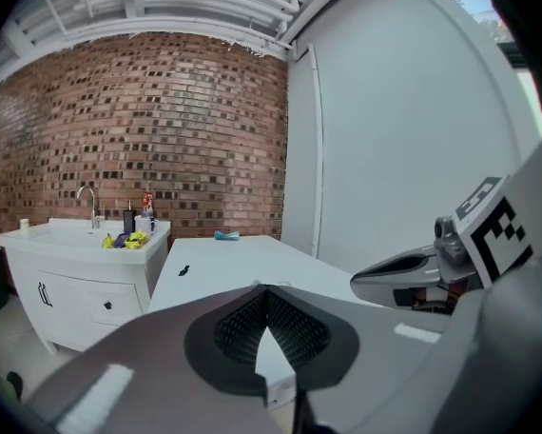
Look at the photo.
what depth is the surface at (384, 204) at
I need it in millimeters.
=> About 523 mm from the camera.
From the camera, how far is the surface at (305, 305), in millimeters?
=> Depth: 78 mm.
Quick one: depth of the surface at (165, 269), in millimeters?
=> Its depth is about 385 mm.
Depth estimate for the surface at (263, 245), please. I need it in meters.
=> The camera is 0.769 m from the surface at (263, 245).
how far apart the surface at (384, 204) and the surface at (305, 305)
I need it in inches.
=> That's roughly 25.6 in.
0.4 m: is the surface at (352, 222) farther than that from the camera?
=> yes
